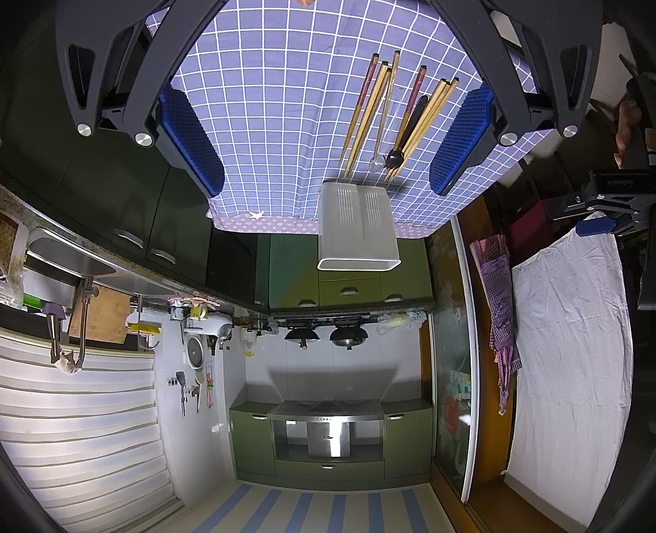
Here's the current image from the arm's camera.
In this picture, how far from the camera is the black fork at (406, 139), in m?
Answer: Relative to the camera, the black fork at (406, 139) sits at a depth of 0.355 m.
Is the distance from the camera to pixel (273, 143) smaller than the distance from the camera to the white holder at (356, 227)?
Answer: Yep.
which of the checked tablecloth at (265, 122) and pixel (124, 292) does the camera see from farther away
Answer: For the checked tablecloth at (265, 122) versus pixel (124, 292), the deeper object is pixel (124, 292).
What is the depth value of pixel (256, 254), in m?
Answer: The camera is separated from pixel (256, 254) by 1.771 m.
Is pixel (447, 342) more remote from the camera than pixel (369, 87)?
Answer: Yep.
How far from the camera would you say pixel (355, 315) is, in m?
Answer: The z-distance from the camera to pixel (355, 315) is 1.911 m.
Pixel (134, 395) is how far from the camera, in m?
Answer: Seen from the camera, pixel (134, 395) lies at a depth of 1.016 m.
